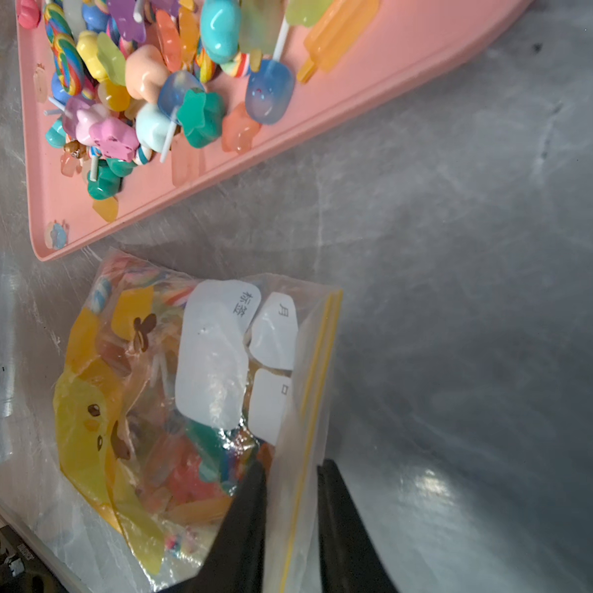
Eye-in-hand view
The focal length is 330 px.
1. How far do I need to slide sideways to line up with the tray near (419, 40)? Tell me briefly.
Something like 3.9 centimetres to the right.
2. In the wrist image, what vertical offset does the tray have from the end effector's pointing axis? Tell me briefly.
Around 10.6 centimetres up, I think.
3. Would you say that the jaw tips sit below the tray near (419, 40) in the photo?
Yes.
